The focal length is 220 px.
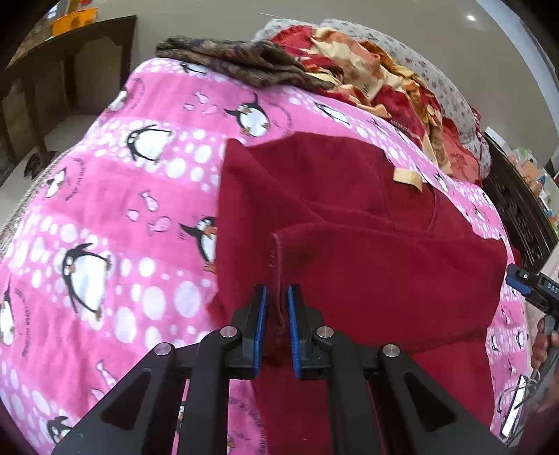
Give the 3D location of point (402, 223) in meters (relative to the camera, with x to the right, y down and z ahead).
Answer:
(0.141, -0.014, 0.217)

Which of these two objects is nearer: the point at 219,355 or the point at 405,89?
the point at 219,355

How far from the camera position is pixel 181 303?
0.431 ft

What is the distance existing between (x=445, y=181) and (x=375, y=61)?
438 mm

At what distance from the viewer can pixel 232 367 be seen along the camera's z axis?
0.205 ft

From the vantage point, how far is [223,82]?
20.6 centimetres

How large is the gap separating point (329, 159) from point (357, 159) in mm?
35

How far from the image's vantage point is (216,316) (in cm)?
12.9

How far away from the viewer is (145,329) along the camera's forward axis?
0.113m

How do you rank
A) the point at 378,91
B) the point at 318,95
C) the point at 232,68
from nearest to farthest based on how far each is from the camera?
the point at 232,68 < the point at 318,95 < the point at 378,91

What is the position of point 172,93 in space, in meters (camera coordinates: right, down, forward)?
(-0.128, -0.168, 0.191)

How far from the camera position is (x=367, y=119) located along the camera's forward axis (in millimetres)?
311

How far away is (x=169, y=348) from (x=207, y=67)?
299mm

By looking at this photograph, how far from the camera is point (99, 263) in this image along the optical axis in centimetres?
11.8

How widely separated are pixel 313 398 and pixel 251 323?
3.21 inches

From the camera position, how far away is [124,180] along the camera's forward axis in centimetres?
15.3

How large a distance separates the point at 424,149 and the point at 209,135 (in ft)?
2.513

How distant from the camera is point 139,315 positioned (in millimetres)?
116

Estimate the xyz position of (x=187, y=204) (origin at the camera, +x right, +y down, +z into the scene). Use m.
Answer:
(-0.077, -0.025, 0.167)

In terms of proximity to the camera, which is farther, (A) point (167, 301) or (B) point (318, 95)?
(B) point (318, 95)

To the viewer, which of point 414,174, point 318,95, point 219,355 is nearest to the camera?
point 219,355

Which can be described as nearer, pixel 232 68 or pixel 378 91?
pixel 232 68

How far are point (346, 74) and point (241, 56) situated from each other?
43.2 centimetres
